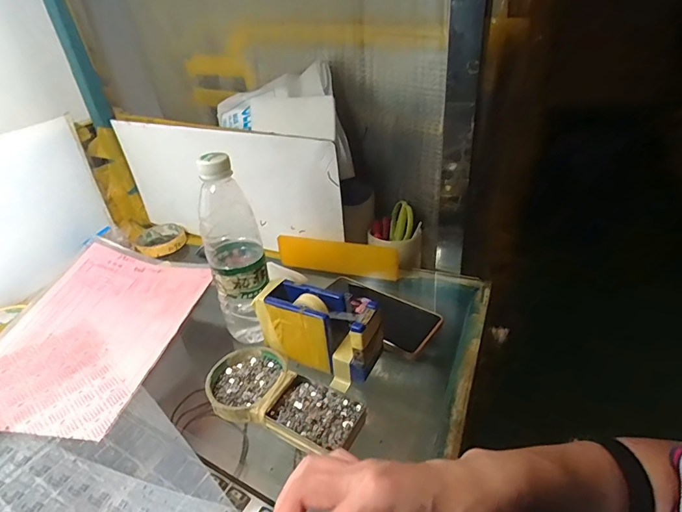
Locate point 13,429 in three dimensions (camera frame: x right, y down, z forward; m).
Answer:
(-0.341, 0.180, 0.427)

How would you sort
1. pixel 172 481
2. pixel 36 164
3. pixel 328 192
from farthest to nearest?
pixel 36 164 > pixel 328 192 > pixel 172 481

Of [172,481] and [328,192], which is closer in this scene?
[172,481]

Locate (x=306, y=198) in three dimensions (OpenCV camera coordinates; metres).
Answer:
(-0.050, -0.085, 0.608)

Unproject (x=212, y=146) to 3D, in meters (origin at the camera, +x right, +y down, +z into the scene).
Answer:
(-0.195, -0.166, 0.624)

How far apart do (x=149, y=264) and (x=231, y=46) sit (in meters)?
0.404

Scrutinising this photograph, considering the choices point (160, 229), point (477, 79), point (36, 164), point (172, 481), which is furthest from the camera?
point (160, 229)

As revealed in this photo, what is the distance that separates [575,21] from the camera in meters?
0.529

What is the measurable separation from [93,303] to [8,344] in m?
0.106

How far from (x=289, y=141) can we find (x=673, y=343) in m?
1.507

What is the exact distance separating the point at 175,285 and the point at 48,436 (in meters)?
0.257

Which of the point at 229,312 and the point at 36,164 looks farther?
the point at 36,164

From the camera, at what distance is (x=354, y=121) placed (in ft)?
2.150

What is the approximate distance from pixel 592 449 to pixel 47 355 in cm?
58.2

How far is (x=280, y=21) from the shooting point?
0.630 metres

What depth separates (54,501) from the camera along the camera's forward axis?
36.1cm

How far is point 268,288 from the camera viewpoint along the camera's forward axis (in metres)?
0.461

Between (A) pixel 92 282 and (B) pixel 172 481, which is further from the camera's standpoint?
(A) pixel 92 282

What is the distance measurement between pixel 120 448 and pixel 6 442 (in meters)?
0.126

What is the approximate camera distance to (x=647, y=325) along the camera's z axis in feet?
4.651

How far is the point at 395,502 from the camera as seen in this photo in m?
0.227

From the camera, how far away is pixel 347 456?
28.9 centimetres

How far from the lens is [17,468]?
0.392m
